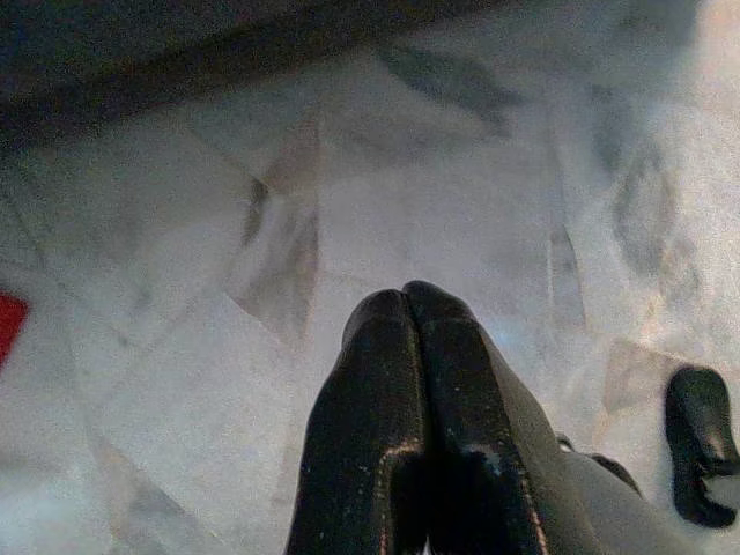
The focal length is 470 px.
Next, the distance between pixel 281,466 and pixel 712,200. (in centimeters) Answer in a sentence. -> The distance separating pixel 281,466 and pixel 712,200 is roughly 68.5 cm.
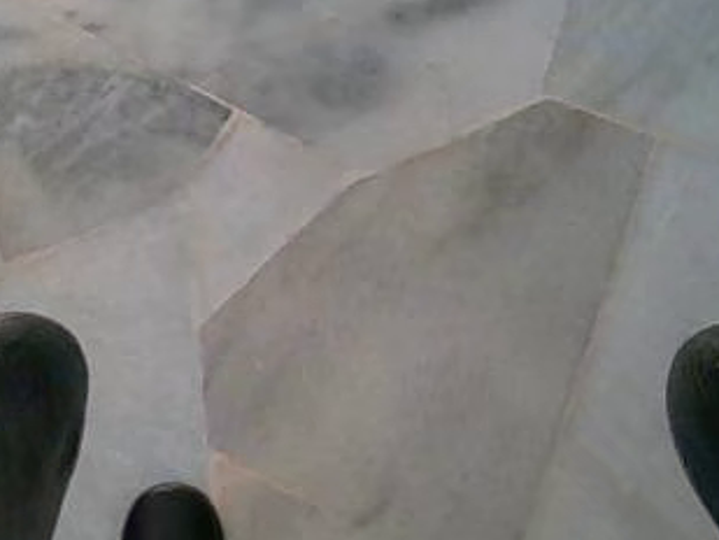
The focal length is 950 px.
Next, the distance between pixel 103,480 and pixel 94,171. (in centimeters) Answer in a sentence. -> The distance separating pixel 103,480 and pixel 94,171 is roughly 22.1 cm.
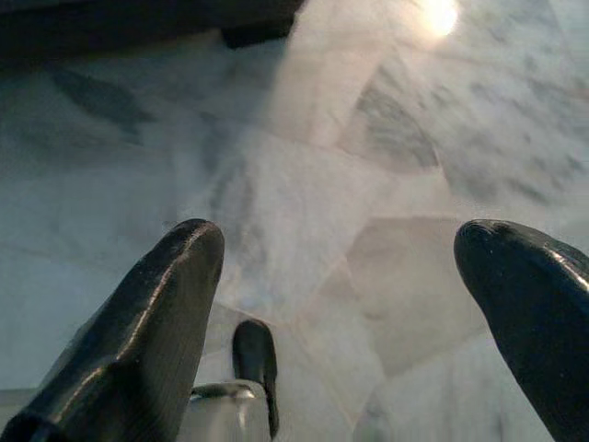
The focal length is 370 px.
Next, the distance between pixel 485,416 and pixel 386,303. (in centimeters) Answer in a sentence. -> The distance separating pixel 485,416 and pixel 386,303 is roughly 24.1 cm.
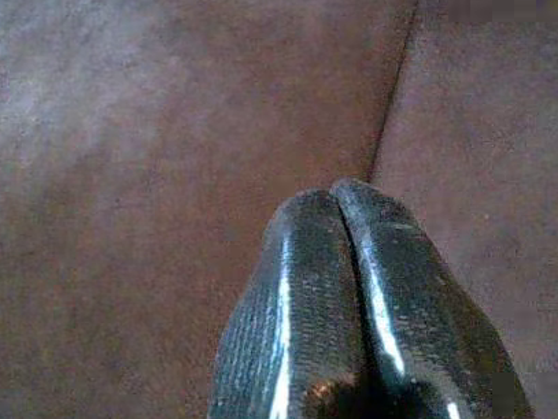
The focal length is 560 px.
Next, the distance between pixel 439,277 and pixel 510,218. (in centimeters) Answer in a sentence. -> The distance separating pixel 439,277 and pixel 510,218 is roughly 23.4 cm.
